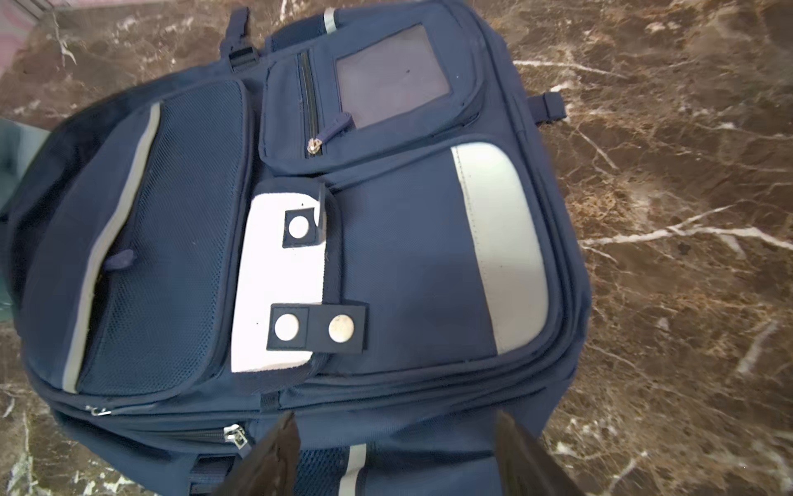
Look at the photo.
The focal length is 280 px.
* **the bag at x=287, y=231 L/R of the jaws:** left
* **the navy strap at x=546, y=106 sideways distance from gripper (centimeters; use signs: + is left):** -14.3
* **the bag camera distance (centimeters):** 18.1
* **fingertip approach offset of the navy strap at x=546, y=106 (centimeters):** 21.9
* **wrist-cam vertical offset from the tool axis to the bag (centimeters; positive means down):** -1.5
